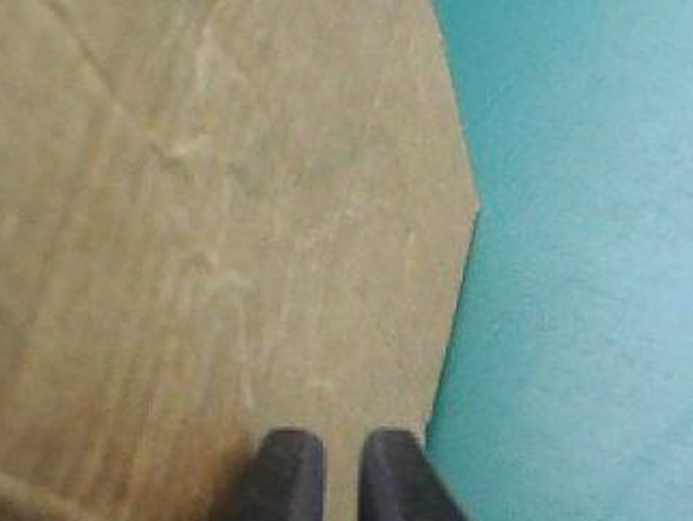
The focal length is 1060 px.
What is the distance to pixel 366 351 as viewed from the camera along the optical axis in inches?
6.87

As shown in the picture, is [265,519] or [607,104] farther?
[607,104]

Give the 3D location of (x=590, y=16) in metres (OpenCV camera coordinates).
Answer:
(0.058, -0.058, 0.254)

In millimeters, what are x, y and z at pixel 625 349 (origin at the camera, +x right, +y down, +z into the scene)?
(60, 19, 230)

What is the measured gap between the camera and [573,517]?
0.731 feet

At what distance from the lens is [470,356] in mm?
236

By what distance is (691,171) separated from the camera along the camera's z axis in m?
0.238

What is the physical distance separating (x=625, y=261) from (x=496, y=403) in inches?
1.67

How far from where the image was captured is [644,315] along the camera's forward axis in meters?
0.231

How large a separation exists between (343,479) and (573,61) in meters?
0.131

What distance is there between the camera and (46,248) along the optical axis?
0.084 meters

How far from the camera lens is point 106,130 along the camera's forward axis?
0.295ft

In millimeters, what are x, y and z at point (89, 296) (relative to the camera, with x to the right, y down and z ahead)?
(-22, 3, 90)

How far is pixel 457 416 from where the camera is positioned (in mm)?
233

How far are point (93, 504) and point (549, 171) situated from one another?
0.170m

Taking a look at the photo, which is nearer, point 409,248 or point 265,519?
point 265,519

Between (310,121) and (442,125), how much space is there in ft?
0.241

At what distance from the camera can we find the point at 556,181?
0.244 metres

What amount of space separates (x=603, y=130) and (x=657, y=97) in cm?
1.4
